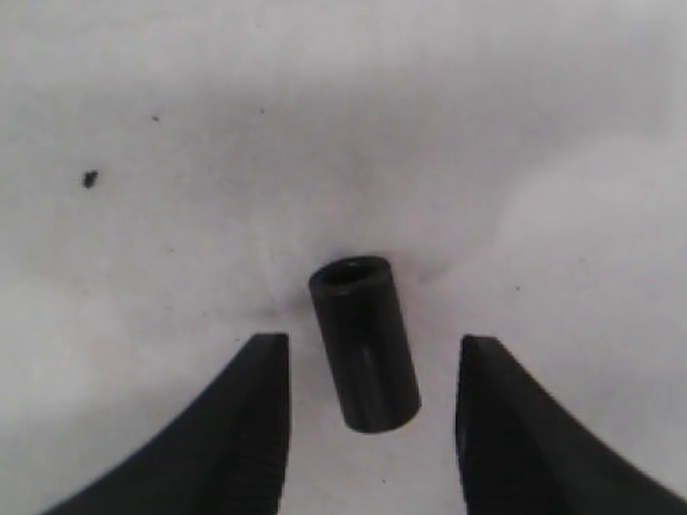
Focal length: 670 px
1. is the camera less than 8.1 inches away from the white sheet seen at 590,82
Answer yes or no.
yes
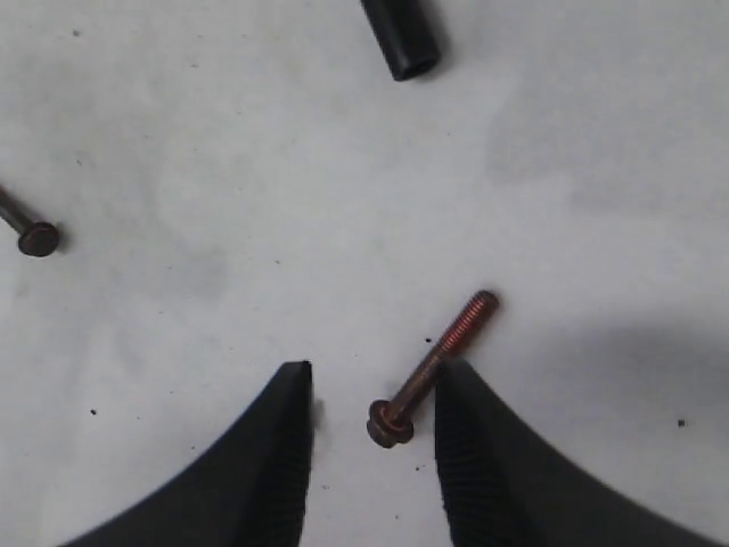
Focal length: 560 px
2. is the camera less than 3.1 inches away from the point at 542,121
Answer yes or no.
no
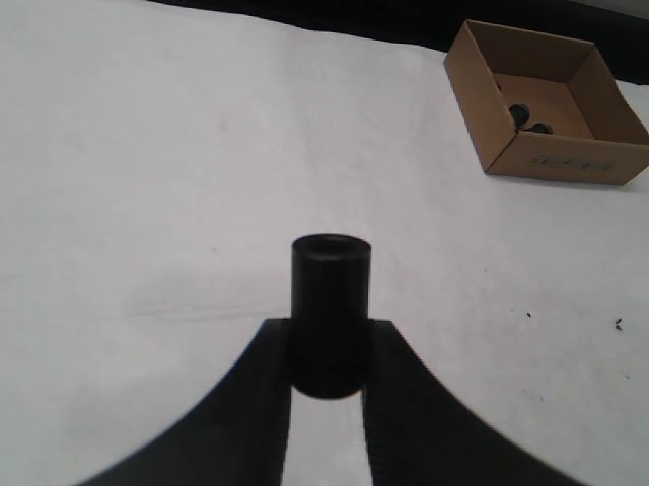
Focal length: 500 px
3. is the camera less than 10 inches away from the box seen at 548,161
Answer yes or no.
no
